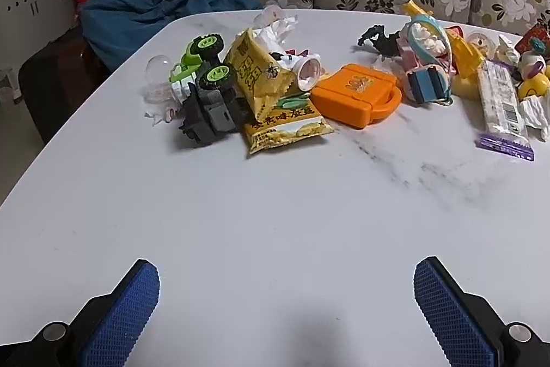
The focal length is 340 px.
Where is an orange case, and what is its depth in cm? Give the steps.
Location: (360, 95)
Edges: (317, 84), (396, 107)
Size in pixels = √((396 − 317)² + (107 − 84)²) = 82 px
True size ≈ 7.5 cm
Distance from the camera = focal length × true size ÷ size in pixels = 340 × 7.5 ÷ 82 = 31.1 cm
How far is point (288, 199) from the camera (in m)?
0.23
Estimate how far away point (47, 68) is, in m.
1.04
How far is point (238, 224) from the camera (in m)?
0.22
